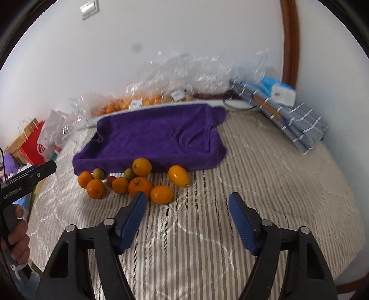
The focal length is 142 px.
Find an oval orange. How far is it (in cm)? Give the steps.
Pixel: (162, 194)
Edge pixels: (162, 185), (162, 205)
Size in the image = 205 − 185 = 20 px
True size ≈ 3.2 cm
Depth = focal length × true size ÷ size in the image = 142 × 3.2 ÷ 20 = 22.7 cm
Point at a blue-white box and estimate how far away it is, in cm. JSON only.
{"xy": [281, 92], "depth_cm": 33.1}
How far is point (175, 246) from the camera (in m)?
0.174
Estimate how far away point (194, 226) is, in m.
0.193
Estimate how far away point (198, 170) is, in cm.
26.7
